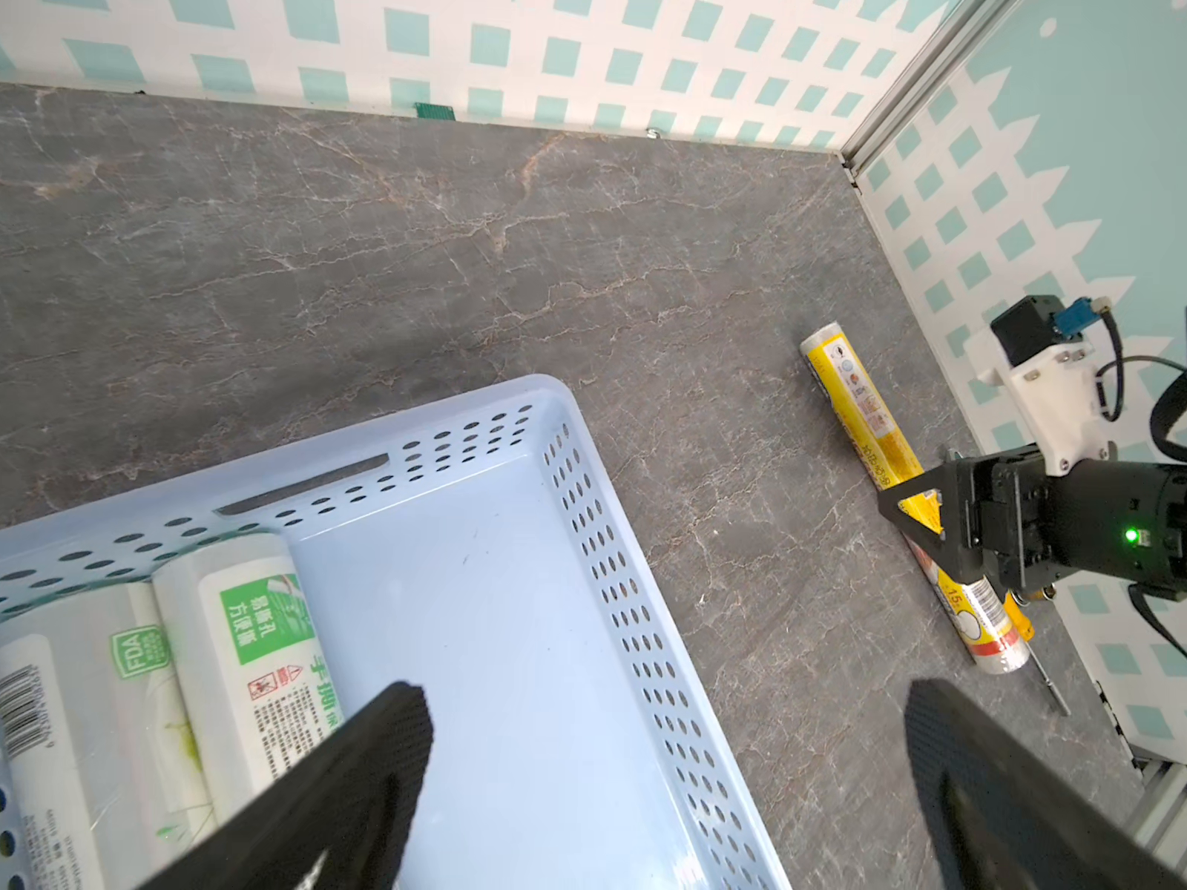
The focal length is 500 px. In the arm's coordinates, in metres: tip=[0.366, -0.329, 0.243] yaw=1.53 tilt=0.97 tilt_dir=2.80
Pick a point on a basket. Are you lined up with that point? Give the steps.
Basket: pixel (448, 517)
Going straight down, the gripper lands at: (503, 695)
Error right in the picture ≈ -0.044 m
Error up in the picture ≈ 0.090 m
Picture right, in the arm's axes = (cos(yaw), sin(yaw)) = (cos(1.53), sin(1.53)) = (0.041, 0.999)
Picture up, in the arm's axes = (-sin(yaw), cos(yaw)) = (-0.999, 0.041)
Move = error right × picture right + error up × picture up = -0.044 × (0.041, 0.999) + 0.090 × (-0.999, 0.041) = (-0.092, -0.040) m
Goal = tip + move = (0.366, -0.329) + (-0.092, -0.040) = (0.274, -0.369) m
Distance to move = √((-0.092)² + (-0.040)²) = 0.100 m
Lined up (within 0.02 m)? 0.100 ≥ 0.02, so no
